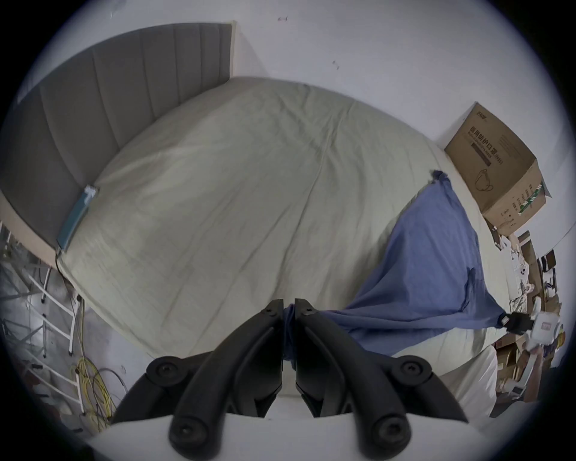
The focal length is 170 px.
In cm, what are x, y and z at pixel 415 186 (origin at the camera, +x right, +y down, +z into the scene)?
(35.5, -12.6, 38.3)

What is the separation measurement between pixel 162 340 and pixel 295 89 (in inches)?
37.64

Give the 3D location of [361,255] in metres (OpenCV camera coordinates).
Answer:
(0.114, 0.038, 0.250)

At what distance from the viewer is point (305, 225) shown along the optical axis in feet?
0.848

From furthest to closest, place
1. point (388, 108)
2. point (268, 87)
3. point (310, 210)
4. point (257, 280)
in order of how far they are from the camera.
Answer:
point (388, 108), point (268, 87), point (310, 210), point (257, 280)

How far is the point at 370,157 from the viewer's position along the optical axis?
0.397m

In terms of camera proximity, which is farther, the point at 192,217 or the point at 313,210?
the point at 313,210

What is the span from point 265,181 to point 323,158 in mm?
152

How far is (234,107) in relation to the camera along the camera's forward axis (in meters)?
0.436

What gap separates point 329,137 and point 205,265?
1.372ft

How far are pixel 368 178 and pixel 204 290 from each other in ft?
1.248

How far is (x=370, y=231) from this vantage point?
27.6cm

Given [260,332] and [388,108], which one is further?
[388,108]

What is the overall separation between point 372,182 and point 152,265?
0.438 m

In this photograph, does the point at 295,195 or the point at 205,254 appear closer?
the point at 205,254

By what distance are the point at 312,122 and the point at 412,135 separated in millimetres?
649

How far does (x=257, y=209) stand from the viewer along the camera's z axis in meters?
0.258

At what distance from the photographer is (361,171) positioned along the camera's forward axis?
0.354 metres

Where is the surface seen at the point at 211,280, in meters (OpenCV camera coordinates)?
(-0.097, 0.061, 0.196)

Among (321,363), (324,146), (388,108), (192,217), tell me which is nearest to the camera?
(321,363)

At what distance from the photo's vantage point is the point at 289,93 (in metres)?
0.571

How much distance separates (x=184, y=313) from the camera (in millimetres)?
168

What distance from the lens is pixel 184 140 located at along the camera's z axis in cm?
32.1
